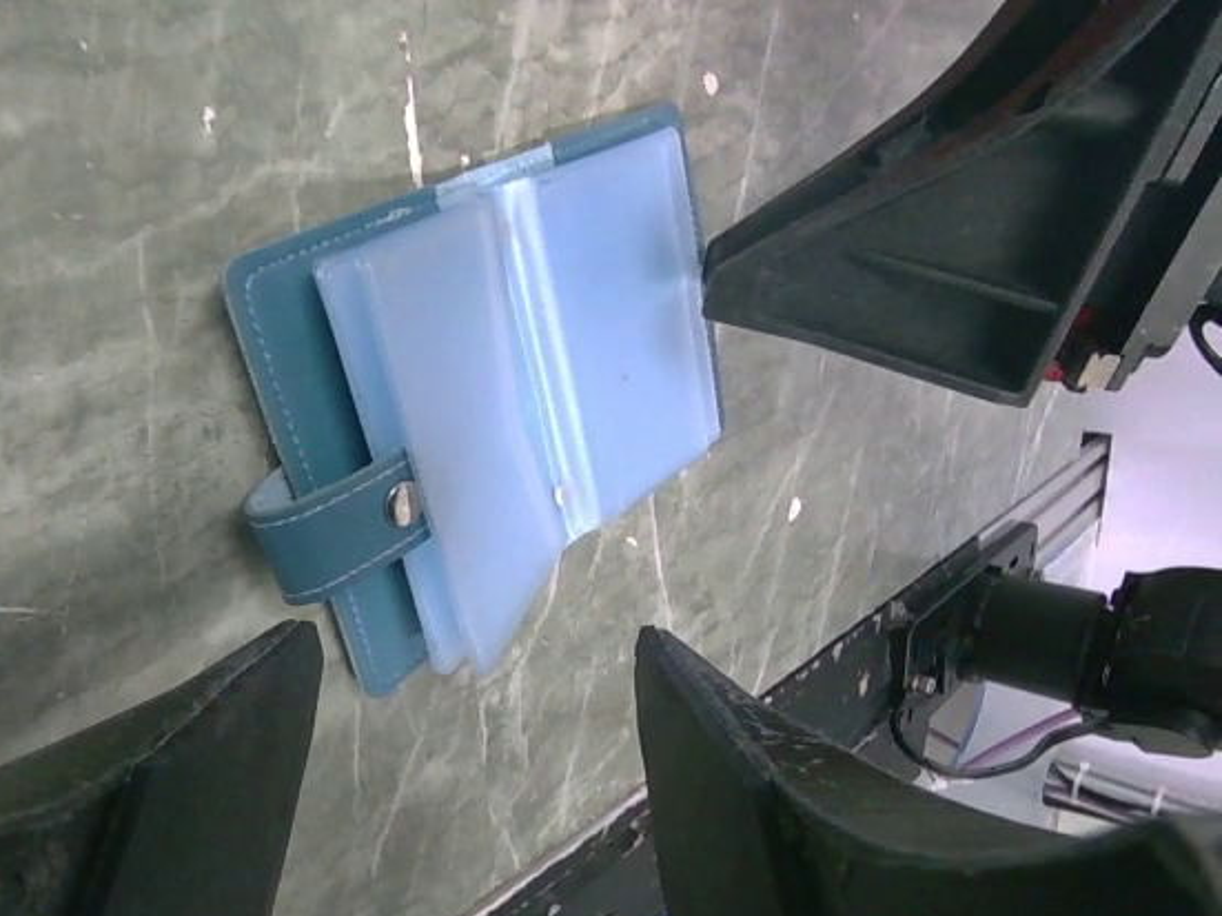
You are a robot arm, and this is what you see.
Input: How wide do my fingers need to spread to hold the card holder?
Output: 10 cm.
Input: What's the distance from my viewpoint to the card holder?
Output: 20 cm.
